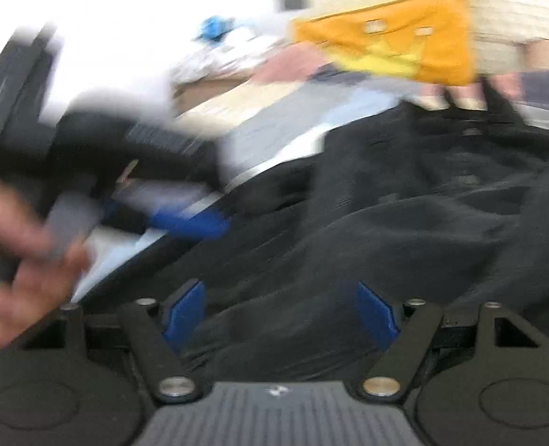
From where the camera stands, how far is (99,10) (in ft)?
3.505

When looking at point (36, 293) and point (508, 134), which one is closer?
point (36, 293)

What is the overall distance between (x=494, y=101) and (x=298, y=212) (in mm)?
374

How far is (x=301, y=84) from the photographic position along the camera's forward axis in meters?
0.987

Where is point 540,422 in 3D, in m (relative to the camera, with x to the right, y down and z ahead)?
(0.046, 0.035, 0.040)

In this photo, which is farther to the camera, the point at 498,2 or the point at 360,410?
the point at 498,2

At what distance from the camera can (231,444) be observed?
0.046 metres

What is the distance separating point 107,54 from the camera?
3.838 ft

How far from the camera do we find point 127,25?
1.186 meters

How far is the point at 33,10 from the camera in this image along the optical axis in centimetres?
87.6

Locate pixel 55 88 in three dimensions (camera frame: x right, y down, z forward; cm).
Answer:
(-82.7, -49.5, 106.1)

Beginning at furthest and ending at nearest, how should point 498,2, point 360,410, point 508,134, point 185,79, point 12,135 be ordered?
point 185,79 → point 498,2 → point 508,134 → point 12,135 → point 360,410

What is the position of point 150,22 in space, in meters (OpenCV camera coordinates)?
(-0.534, -0.848, 1.253)

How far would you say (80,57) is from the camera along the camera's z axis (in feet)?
3.579

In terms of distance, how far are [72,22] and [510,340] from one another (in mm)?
1479

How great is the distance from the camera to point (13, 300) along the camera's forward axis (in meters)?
0.136

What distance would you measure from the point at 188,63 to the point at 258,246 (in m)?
1.162

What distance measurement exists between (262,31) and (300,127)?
96.5 cm

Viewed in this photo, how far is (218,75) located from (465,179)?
3.631ft

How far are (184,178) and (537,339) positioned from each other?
150 mm

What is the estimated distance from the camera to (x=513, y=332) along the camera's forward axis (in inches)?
2.84

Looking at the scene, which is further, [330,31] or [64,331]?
[330,31]

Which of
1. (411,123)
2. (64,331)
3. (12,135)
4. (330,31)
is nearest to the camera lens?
(64,331)
